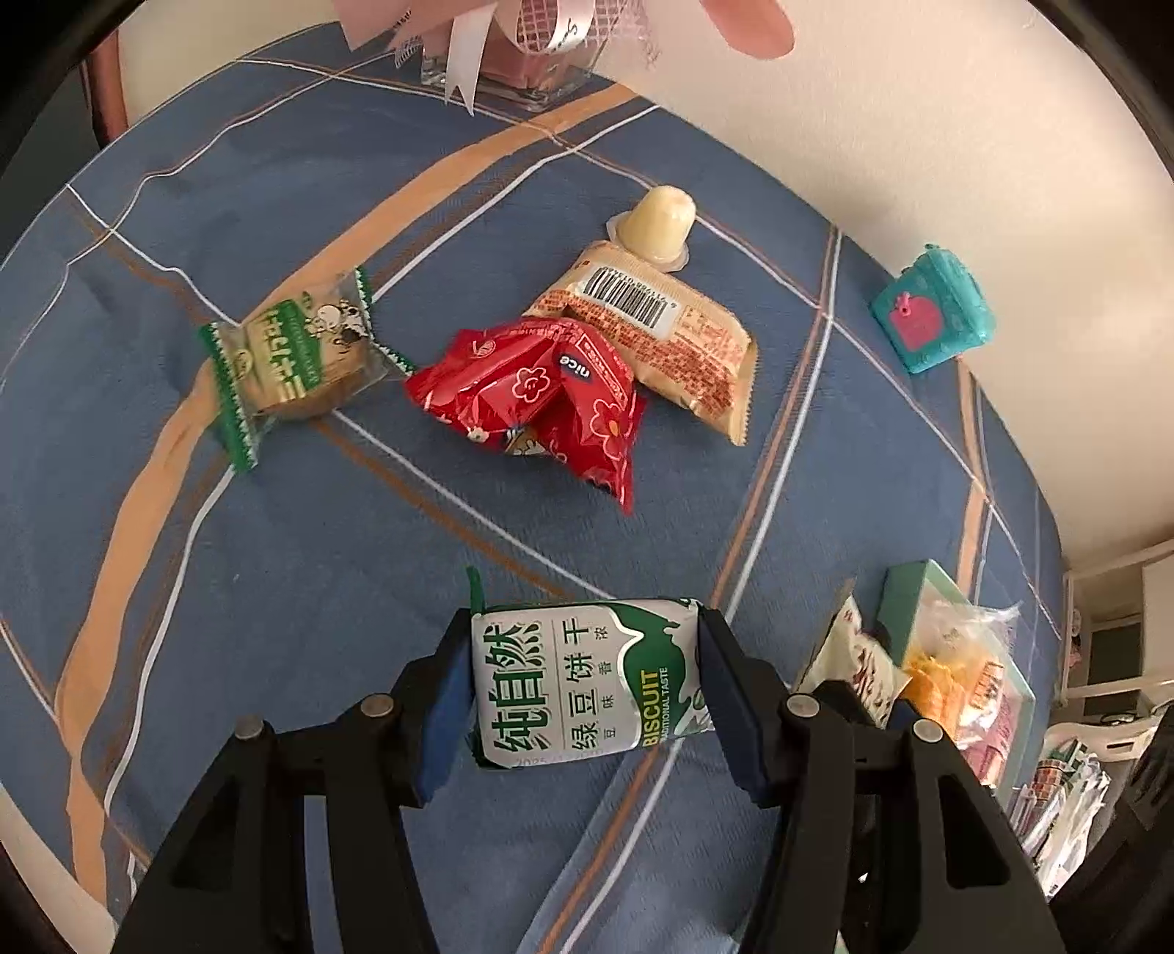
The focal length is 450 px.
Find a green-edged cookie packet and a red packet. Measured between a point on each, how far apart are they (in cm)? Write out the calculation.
Green-edged cookie packet: pixel (301, 352), depth ~ 12.9 cm
Red packet: pixel (542, 397), depth ~ 13.4 cm
Offset in the image plane ~ 8.9 cm
Depth offset = 13.4 - 12.9 = 0.5 cm
Straight-line distance = sqrt(offset in the image plane**2 + depth offset**2) = sqrt(8.9**2 + 0.5**2) = 8.9 cm
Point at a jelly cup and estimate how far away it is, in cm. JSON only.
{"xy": [657, 223], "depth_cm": 19.2}
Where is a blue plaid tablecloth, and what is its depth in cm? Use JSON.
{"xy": [293, 588], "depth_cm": 12.9}
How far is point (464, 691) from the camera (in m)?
0.091
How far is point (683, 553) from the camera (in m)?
0.179
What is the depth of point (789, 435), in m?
0.213
